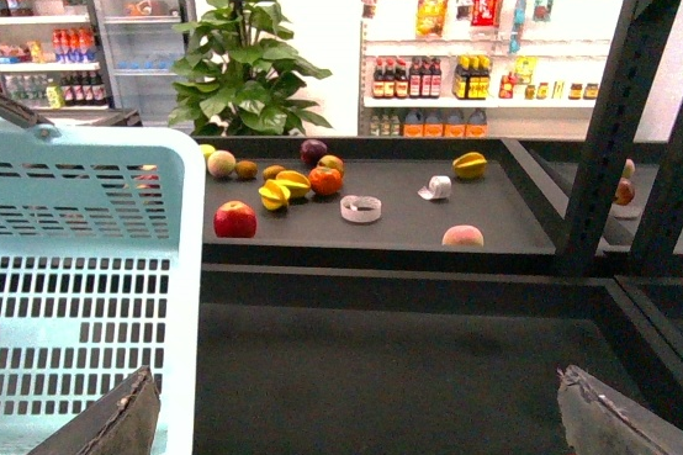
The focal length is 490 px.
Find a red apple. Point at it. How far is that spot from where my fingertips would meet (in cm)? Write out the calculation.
Where the fingertips would meet: pixel (346, 378), depth ≈ 10.0 cm
Red apple: pixel (236, 220), depth ≈ 102.3 cm
Forward = object depth − fingertip depth = 102.3 − 10.0 = 92.3 cm
Right of the fingertips ≈ -15.7 cm
Down from the fingertips ≈ -12.3 cm
Total distance = √(forward² + right² + down²) = √(92.3² + (-15.7)² + (-12.3)²) = 94.4 cm
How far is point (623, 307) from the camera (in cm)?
74.3
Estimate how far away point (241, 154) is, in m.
1.57
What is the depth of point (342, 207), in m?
1.17
